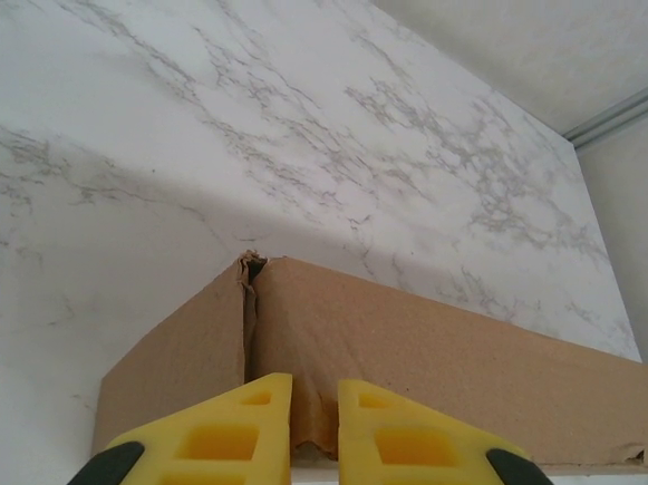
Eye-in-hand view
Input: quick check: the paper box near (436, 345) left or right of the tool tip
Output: right
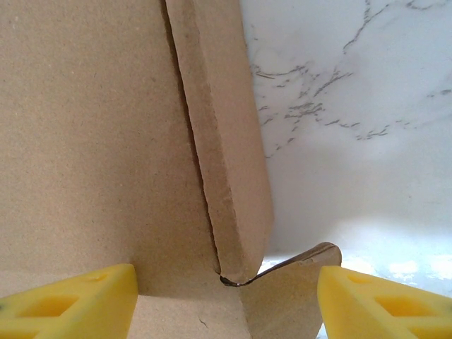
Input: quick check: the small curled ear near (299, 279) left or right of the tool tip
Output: right
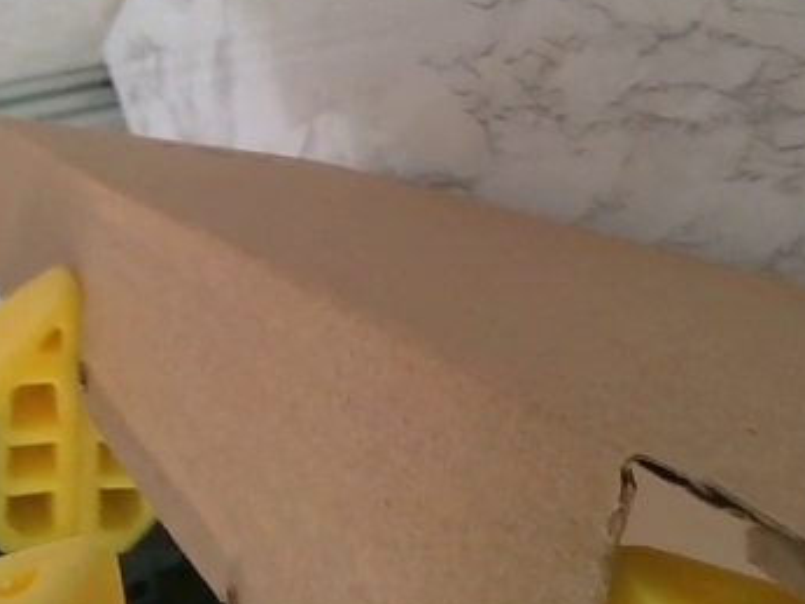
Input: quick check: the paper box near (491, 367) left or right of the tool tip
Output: right
